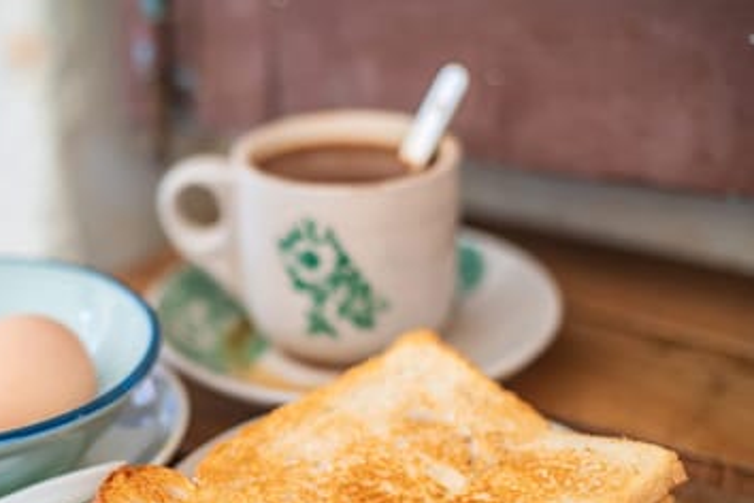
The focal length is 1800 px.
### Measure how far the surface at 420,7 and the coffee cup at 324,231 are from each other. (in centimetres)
~12.6 cm

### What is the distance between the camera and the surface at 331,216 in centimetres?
~56.9 cm

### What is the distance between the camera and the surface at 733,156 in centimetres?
~61.5 cm

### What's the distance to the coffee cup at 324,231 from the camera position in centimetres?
~57.3 cm

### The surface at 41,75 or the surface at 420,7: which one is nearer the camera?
the surface at 420,7

